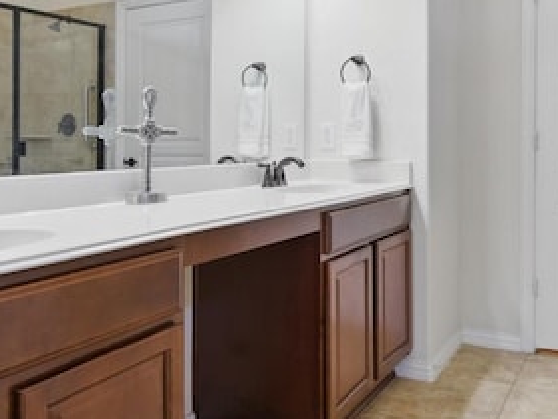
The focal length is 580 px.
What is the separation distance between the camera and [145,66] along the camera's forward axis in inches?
76.1

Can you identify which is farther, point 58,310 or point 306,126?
point 306,126

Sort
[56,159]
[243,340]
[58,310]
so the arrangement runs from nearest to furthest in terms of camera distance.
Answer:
[58,310]
[56,159]
[243,340]

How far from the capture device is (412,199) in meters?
2.49

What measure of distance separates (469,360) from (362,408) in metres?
0.75

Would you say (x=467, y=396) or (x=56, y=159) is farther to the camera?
(x=467, y=396)

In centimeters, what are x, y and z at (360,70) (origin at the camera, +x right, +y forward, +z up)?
(37, 254, 63)

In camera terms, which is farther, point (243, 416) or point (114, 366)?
point (243, 416)

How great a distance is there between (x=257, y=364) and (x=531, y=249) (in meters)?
1.55

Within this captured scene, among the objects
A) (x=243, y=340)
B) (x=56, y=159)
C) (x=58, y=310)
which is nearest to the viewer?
(x=58, y=310)

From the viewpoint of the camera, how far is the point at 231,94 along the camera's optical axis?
2329 millimetres

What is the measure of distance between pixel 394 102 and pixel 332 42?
42 centimetres

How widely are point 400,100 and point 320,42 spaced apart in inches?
19.2

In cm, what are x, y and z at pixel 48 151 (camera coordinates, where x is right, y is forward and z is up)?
(-62, 166, 17)

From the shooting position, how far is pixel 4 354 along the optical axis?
96cm

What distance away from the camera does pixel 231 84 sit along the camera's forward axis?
7.62 feet

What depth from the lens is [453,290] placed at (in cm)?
288

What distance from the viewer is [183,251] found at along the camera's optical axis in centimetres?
131

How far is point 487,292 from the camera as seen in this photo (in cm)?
291

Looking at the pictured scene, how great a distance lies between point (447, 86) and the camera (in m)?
2.67

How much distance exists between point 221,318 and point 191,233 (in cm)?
80

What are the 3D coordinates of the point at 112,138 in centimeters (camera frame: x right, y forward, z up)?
(-50, 183, 23)

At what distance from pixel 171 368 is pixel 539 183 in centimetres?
214
